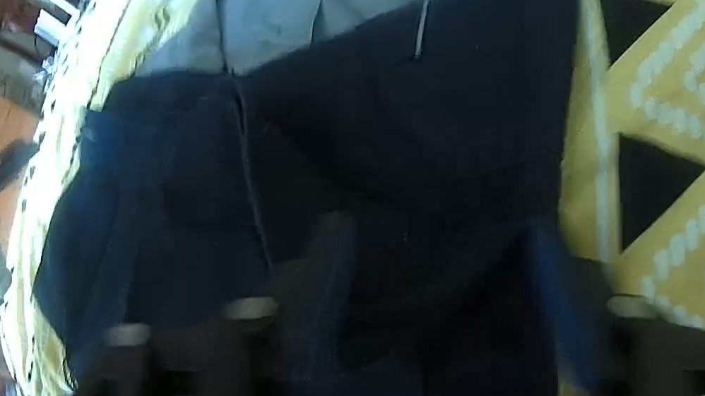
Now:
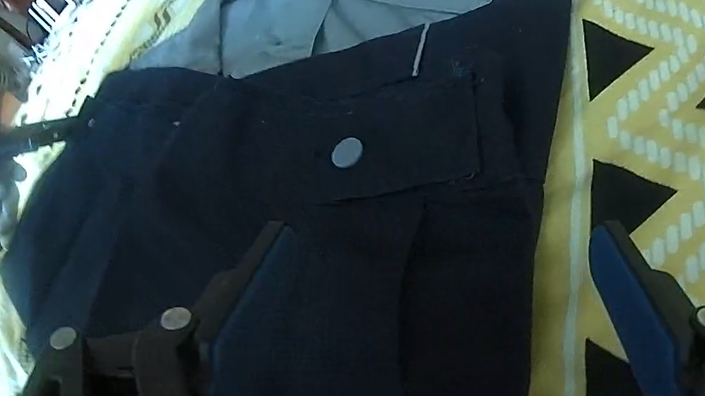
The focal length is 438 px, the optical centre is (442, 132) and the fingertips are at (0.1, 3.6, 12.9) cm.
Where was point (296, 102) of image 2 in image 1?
[300, 94]
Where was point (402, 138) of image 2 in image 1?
[412, 123]
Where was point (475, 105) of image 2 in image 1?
[485, 80]
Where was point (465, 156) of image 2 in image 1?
[478, 137]
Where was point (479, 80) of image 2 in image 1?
[487, 53]
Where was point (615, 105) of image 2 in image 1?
[637, 70]
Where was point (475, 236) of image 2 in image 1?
[495, 225]
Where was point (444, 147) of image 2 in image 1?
[455, 128]
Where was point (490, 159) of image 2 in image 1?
[505, 140]
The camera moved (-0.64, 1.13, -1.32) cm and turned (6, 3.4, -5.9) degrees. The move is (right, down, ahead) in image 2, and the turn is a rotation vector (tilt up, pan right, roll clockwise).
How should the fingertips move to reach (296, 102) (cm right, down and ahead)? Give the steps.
Match in image 1: (300, 94)
Lens distortion: small
Corrected for the turn = (300, 94) rotated by (-6, -3.4, 5.9) degrees = (274, 124)
Disparity in x = 274 - 296 = -22 px
Pixels from centre = 274 - 442 = -168 px
Depth = (focal length * move right - pixels from centre * move ahead) / disparity = (438 * (-0.64) - (-168) * (-1.32)) / (-22) = (-280.32 - 221.76) / (-22) = -502.08 / (-22) = 22.8 cm
Right of the camera: about -8.0 cm
Down from the camera: about -1.6 cm
Offset = (right, down, depth) - fingertips = (-8.0, -1.6, 22.8) - (0.1, 3.6, 12.9) = (-8.1, -5.2, 9.9) cm
Between the fingers? no
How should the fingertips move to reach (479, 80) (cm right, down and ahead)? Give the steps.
Match in image 1: (487, 53)
Lens distortion: small
Corrected for the turn = (487, 53) rotated by (-6, -3.4, 5.9) degrees = (466, 103)
Disparity in y = 103 - 80 = 23 px
Pixels from centre = 103 - 132 = -29 px
Depth = (focal length * move down - pixels from centre * move ahead) / disparity = (438 * 1.13 - (-29) * (-1.32)) / 23 = (494.94 - 38.28) / 23 = 456.66 / 23 = 19.9 cm
Right of the camera = (x - centre x) * depth / focal length = (479 - 442) * 19.9 / 438 = 1.7 cm
Down from the camera = (y - centre y) * depth / focal length = (80 - 132) * 19.9 / 438 = -2.4 cm
Offset = (right, down, depth) - fingertips = (1.7, -2.4, 19.9) - (0.1, 3.6, 12.9) = (1.6, -6.0, 7.0) cm
Between the fingers? no
